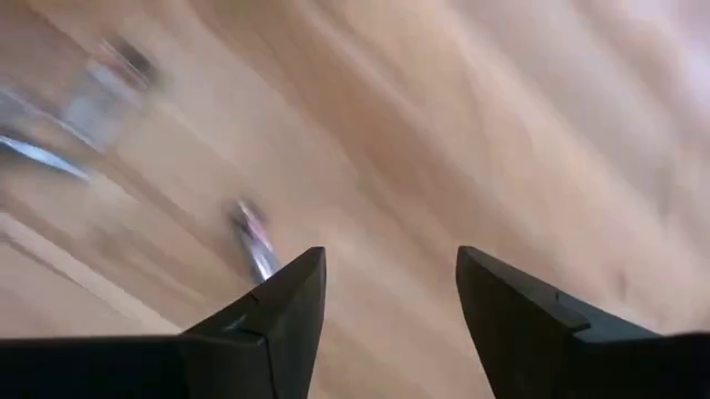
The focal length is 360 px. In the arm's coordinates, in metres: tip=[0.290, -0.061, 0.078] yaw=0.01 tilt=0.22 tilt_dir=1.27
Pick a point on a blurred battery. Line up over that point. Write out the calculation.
Blurred battery: at (253, 237)
Going straight down, the gripper lands at: (368, 211)
Error right in the image ≈ -0.062 m
Error up in the image ≈ -0.013 m
Image right, in the arm's axes = (cos(yaw), sin(yaw)) = (cos(0.01), sin(0.01)) = (1.000, 0.010)
Image up, in the arm's axes = (-sin(yaw), cos(yaw)) = (-0.010, 1.000)
Move = error right × image right + error up × image up = -0.062 × (1.000, 0.010) + (-0.013) × (-0.010, 1.000) = (-0.062, -0.014) m
New position = tip + move = (0.290, -0.061) + (-0.062, -0.014) = (0.228, -0.075) m
Length of the move = √((-0.062)² + (-0.014)²) = 0.064 m
Lined up already (within 0.02 m)? 0.064 ≥ 0.02, so no
